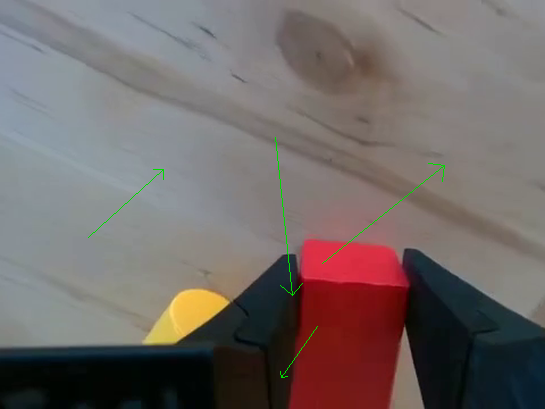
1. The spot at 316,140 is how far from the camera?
11.4 cm
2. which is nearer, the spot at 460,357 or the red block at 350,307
the spot at 460,357
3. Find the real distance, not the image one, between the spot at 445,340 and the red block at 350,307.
2.5 cm
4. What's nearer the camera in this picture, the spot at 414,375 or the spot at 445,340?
the spot at 445,340
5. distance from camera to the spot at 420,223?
11.5 cm
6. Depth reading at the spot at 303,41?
10.8 cm
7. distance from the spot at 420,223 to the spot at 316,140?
4.3 cm
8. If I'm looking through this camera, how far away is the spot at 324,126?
11.3 cm
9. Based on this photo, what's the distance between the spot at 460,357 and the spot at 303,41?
9.1 cm
